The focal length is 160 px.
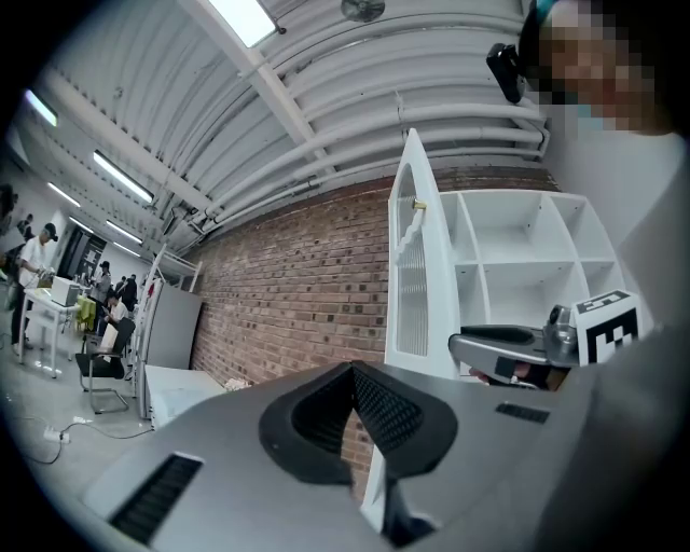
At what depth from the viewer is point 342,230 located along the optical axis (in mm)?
1075

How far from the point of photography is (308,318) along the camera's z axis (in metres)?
0.924

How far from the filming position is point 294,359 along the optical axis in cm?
86.2

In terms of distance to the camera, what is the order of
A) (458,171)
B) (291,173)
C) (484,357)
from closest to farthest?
(484,357)
(458,171)
(291,173)

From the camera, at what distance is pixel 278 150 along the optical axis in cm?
127.8

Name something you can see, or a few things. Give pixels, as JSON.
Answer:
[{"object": "door", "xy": [415, 281]}]

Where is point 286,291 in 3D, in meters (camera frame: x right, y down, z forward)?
(-0.416, 0.104, 1.070)

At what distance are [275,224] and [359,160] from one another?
94.6 centimetres

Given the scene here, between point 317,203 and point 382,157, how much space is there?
63.1 cm

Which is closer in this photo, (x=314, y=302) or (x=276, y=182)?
(x=314, y=302)

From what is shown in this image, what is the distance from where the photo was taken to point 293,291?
1043 mm

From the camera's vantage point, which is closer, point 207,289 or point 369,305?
point 369,305

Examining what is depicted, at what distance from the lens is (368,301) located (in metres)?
0.826

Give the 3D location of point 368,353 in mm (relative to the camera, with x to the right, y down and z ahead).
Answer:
(101, 366, 730)

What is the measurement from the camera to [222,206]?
1690 millimetres

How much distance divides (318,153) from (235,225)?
4.929 ft

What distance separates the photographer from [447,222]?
2.163ft

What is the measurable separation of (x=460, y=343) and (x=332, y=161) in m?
1.276
